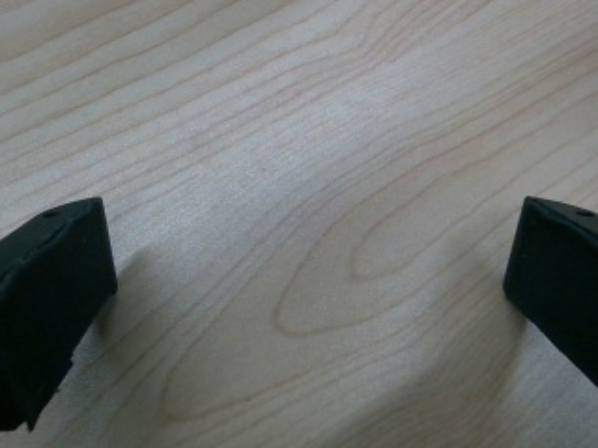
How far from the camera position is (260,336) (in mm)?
91

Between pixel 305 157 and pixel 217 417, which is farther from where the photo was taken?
pixel 305 157

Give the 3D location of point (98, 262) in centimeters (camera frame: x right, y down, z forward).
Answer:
(-3.9, 0.7, 7.7)

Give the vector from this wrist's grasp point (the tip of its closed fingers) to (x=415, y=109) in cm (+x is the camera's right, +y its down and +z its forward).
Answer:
(2.8, -3.5, 0.7)

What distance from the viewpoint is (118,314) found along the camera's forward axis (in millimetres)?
91

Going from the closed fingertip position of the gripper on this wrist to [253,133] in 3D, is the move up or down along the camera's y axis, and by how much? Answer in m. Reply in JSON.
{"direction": "up", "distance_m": 0.027}

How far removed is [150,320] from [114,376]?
0.014m

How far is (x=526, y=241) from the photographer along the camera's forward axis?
0.269 ft

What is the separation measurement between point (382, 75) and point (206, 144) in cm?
5.7

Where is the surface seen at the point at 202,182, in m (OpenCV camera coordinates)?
(-0.025, -0.011, 0.106)

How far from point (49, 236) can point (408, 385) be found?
0.251 feet

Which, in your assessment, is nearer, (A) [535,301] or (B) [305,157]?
(A) [535,301]

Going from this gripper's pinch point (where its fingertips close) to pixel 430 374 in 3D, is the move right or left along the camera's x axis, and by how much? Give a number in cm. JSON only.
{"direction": "right", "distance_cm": 2.4}

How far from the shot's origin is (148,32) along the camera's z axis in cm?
12.5

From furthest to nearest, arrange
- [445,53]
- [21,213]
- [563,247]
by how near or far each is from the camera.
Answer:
[445,53] → [21,213] → [563,247]

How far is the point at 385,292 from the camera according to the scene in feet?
0.318

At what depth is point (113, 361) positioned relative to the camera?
0.087m

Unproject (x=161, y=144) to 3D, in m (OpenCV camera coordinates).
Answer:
(-0.038, -0.022, 0.110)

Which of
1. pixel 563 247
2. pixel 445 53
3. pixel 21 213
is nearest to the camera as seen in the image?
pixel 563 247

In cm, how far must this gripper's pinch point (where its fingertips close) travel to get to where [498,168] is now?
5.2

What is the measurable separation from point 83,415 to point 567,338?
0.096 m

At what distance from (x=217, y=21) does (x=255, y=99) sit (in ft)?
0.110

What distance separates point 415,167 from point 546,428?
0.218 ft

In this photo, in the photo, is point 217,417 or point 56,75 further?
point 56,75

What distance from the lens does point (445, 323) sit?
94 mm

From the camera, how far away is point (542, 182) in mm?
111

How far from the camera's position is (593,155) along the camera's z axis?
11.5 centimetres
